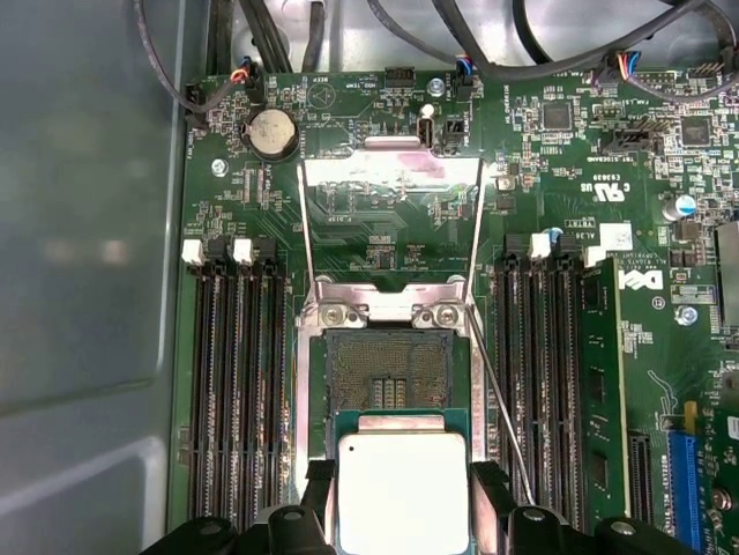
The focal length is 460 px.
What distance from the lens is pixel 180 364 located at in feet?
0.621

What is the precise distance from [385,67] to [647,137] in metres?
0.118

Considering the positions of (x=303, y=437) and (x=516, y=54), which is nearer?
(x=303, y=437)

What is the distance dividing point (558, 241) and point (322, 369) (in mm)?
106

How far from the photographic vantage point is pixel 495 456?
0.595ft

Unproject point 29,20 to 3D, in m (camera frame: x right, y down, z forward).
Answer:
(-0.088, -0.068, 0.118)

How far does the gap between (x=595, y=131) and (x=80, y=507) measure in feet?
0.780

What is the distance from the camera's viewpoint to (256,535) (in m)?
0.100

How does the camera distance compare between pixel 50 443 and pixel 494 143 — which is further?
pixel 494 143

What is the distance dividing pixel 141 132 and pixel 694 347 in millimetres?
233

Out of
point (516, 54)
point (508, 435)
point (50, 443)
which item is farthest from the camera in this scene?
point (516, 54)

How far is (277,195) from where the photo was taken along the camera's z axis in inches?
7.77

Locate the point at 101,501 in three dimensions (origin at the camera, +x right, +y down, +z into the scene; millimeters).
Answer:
(-90, 73, 152)

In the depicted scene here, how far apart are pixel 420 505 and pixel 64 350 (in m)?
0.118

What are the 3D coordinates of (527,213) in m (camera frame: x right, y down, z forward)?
(0.067, -0.030, 0.192)

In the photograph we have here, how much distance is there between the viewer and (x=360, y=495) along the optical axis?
0.147 m

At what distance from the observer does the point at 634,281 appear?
18.7 centimetres

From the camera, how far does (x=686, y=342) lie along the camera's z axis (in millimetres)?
184

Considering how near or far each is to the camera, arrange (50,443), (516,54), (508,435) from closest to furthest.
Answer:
(50,443)
(508,435)
(516,54)

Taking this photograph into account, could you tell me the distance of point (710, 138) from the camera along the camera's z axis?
19.2 cm

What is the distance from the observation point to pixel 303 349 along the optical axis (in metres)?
0.188

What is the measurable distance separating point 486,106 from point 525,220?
0.172 ft

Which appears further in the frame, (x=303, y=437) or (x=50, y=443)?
(x=303, y=437)
